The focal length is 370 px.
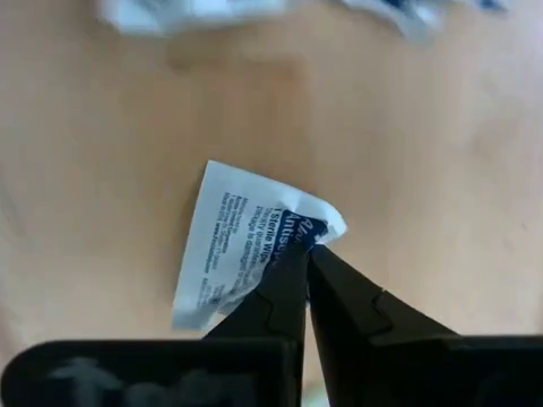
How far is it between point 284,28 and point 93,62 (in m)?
0.046

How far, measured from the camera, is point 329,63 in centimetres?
9.5

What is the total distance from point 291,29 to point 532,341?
0.266 ft

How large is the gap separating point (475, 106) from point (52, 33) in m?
0.112

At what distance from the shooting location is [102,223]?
9.8 cm

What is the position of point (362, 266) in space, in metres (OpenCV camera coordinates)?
(0.029, 0.020, 0.118)

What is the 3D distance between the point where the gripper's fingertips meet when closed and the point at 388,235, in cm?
2.7

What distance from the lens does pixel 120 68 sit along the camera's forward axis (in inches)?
3.40

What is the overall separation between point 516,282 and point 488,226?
3.0cm

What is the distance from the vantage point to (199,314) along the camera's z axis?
112 millimetres

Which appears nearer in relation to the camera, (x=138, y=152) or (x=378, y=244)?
(x=138, y=152)

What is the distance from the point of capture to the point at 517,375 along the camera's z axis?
3.6cm

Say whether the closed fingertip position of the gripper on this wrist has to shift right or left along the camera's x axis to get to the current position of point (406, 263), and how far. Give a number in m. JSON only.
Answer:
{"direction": "right", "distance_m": 0.032}

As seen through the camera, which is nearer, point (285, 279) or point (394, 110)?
point (285, 279)

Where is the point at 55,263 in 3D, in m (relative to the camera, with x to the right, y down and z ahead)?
(-0.058, 0.016, 0.100)

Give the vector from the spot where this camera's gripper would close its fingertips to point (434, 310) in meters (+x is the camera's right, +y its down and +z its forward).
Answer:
(0.046, 0.020, 0.022)

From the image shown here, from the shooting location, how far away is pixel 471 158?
11.2 centimetres

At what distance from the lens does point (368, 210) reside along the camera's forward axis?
11.2 centimetres

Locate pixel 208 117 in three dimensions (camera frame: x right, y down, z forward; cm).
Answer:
(-1.6, -2.2, 9.4)

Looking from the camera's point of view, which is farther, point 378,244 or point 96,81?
point 378,244

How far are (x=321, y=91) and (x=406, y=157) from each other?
0.109 feet

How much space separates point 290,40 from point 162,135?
0.040 metres

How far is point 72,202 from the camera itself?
0.095 metres

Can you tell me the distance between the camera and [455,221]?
119mm

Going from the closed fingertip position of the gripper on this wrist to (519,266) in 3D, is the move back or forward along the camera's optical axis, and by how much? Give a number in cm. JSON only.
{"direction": "forward", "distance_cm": 2.3}
